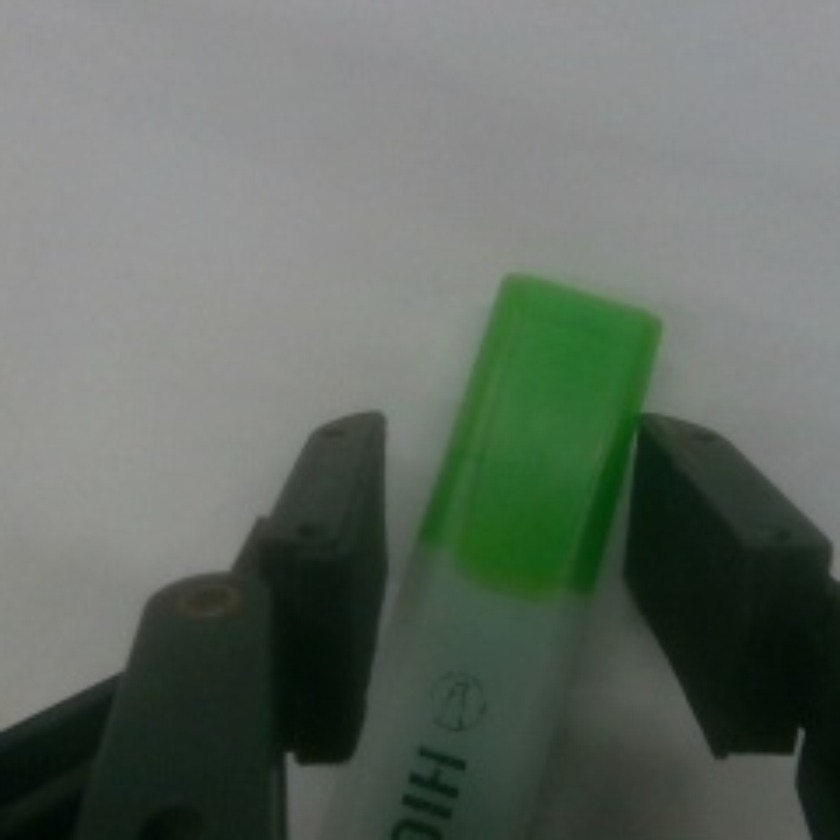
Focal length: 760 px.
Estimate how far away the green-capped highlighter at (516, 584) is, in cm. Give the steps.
Physical span ≈ 2.3 cm
Endpoints: (417, 553), (587, 606)
Span in the image = √((587 - 417)² + (606 - 553)²) = 178 px
Depth = focal length × physical span / span in the image = 760 × 2.3 / 178 = 9.8 cm
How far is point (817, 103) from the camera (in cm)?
12.3
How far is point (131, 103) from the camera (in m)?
0.123
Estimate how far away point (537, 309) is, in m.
0.103
